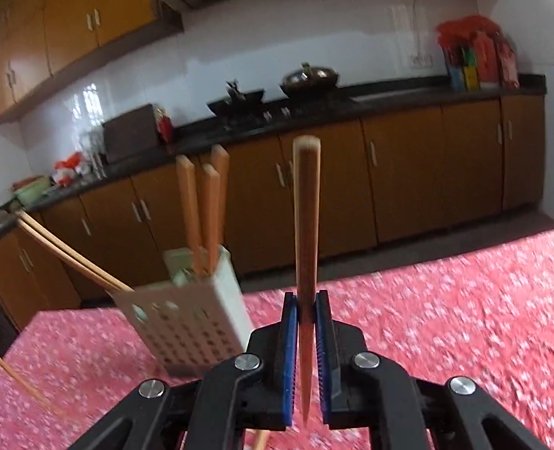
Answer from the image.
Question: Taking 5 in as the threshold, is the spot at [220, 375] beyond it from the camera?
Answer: no

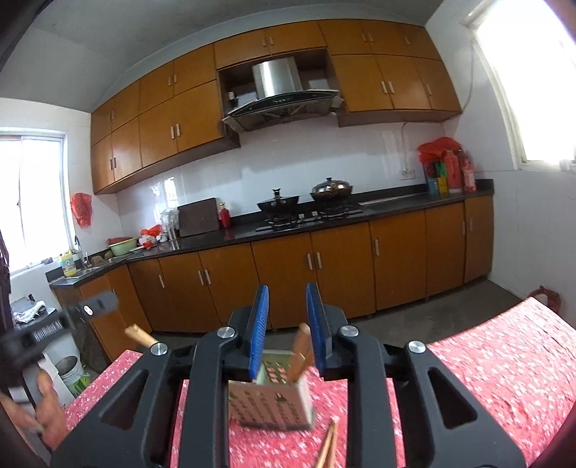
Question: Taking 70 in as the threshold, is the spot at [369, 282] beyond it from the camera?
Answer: no

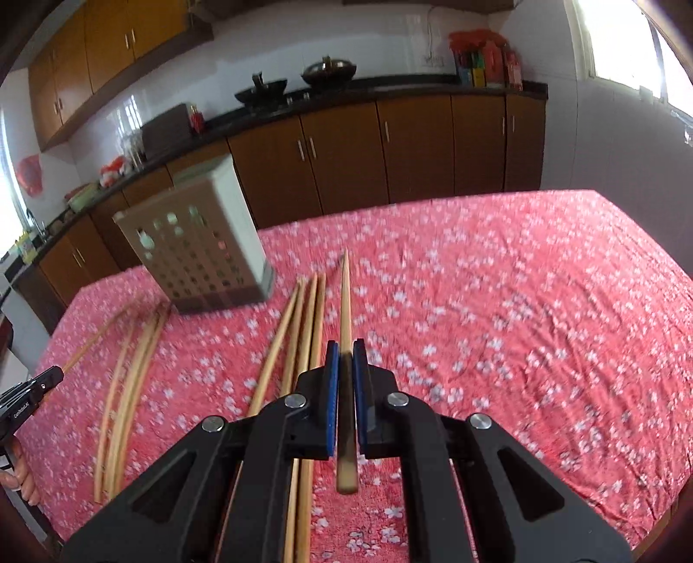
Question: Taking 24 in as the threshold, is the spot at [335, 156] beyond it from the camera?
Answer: yes

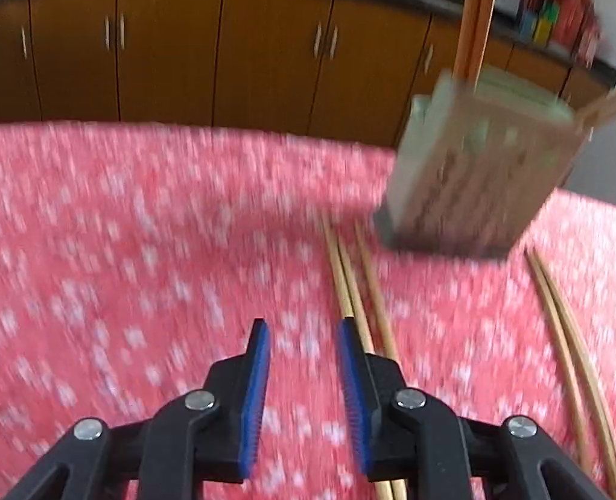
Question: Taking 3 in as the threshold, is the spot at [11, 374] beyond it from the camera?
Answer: yes

